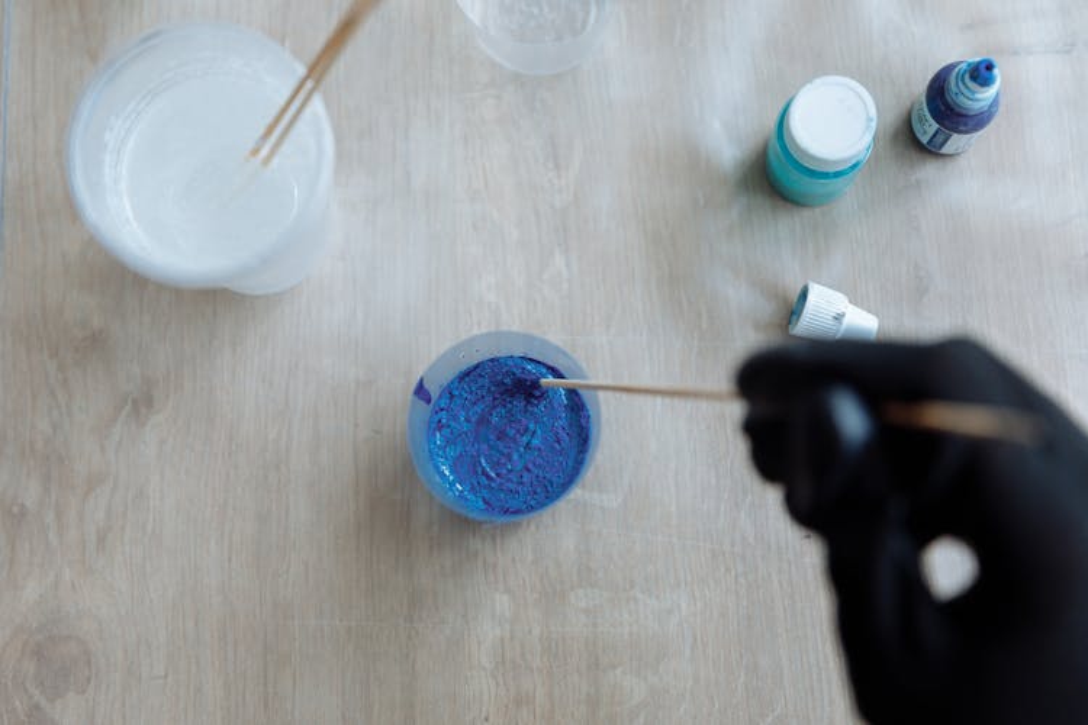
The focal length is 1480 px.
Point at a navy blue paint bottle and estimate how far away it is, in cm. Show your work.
Position in the image: (958, 106)
Endpoints: (926, 147), (992, 60)
Span in the image = √((992 − 926)² + (147 − 60)²) = 109 px
True span ≈ 4.1 cm
Depth = focal length × true span ÷ span in the image = 1480 × 4.1 ÷ 109 = 55.7 cm
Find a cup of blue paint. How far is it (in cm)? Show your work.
Position in the image: (501, 427)
Endpoints: (424, 483), (580, 367)
Span in the image = √((580 − 424)² + (483 − 367)²) = 194 px
True span ≈ 7.1 cm
Depth = focal length × true span ÷ span in the image = 1480 × 7.1 ÷ 194 = 54.2 cm
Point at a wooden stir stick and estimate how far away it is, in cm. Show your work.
Position in the image: (888, 412)
Endpoints: (540, 382), (1040, 429)
Span in the image = √((1040 − 540)² + (429 − 382)²) = 502 px
True span ≈ 13.8 cm
Depth = focal length × true span ÷ span in the image = 1480 × 13.8 ÷ 502 = 40.7 cm
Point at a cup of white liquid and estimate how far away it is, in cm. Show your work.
Position in the image: (200, 161)
Endpoints: (119, 54), (296, 283)
Span in the image = √((296 − 119)² + (283 − 54)²) = 289 px
True span ≈ 10.4 cm
Depth = focal length × true span ÷ span in the image = 1480 × 10.4 ÷ 289 = 53.3 cm
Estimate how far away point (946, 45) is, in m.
0.578
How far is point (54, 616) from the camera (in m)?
0.543
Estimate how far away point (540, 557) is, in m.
0.547
